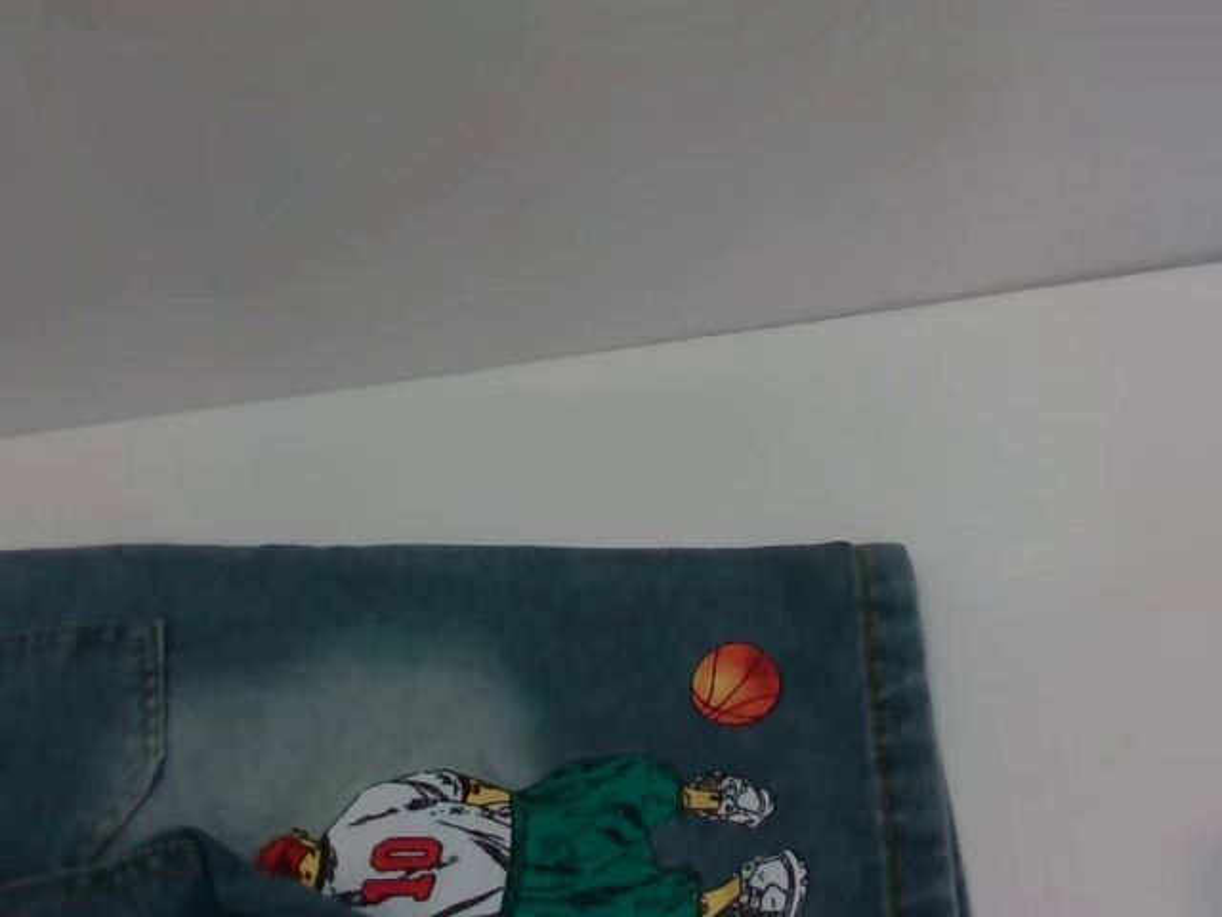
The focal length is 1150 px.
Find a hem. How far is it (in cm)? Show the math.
Location: (890, 688)
Edges: (871, 734), (933, 728)
Span in pixels = √((933 - 871)² + (734 - 728)²) = 62 px
Actual span ≈ 1.7 cm
Depth = focal length · actual span / span in pixels = 1150 · 1.7 / 62 = 31.5 cm
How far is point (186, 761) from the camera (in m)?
0.38
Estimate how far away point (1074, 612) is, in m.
0.34
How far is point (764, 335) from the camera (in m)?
0.46
